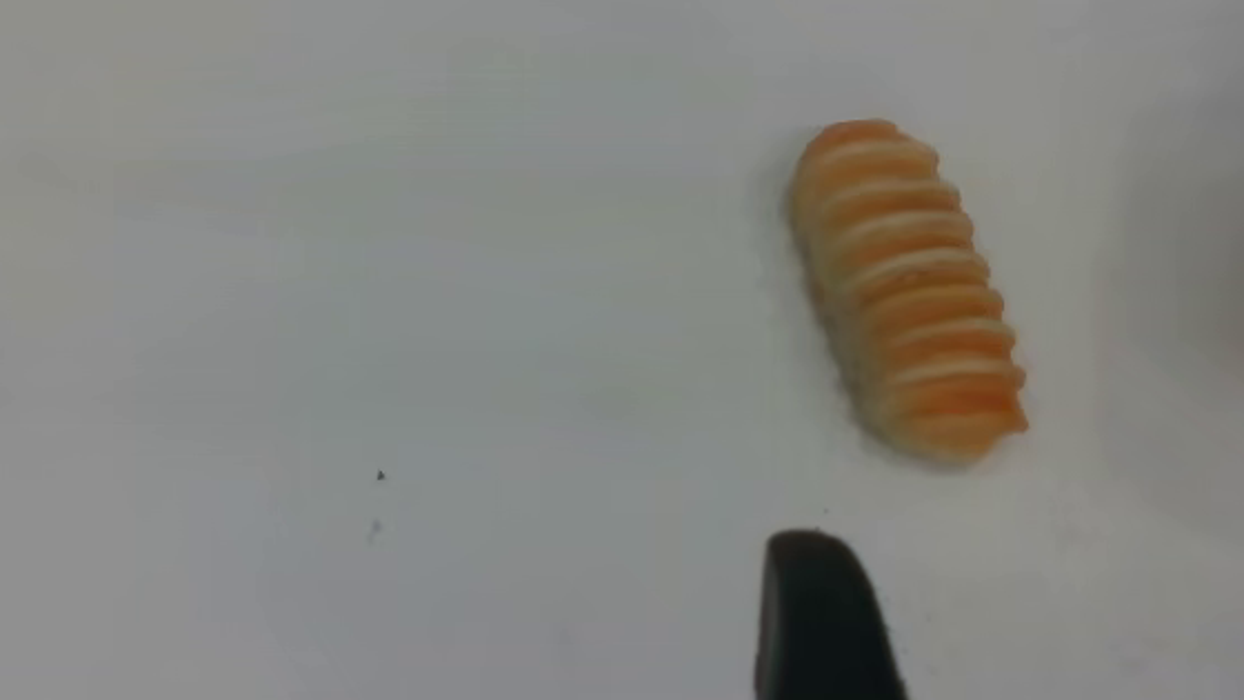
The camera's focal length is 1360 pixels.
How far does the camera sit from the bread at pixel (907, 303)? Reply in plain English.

I'd say 503 millimetres.

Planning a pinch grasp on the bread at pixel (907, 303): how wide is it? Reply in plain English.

Something like 62 millimetres.

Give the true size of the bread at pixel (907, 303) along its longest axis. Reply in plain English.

Maybe 144 millimetres.

